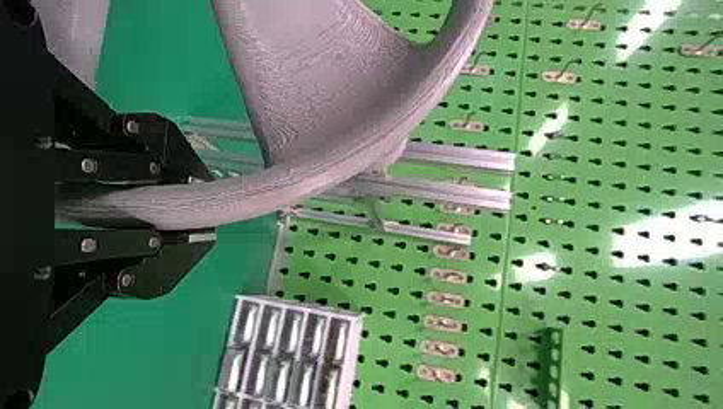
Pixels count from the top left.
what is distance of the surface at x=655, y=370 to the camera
Roughly 70.0 cm.
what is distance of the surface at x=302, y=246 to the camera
Roughly 83.7 cm.
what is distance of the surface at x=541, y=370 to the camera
Roughly 71.7 cm.
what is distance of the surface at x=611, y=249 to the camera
Roughly 76.0 cm.
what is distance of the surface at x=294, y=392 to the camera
Roughly 61.5 cm.
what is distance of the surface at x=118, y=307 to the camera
Roughly 40.2 cm.
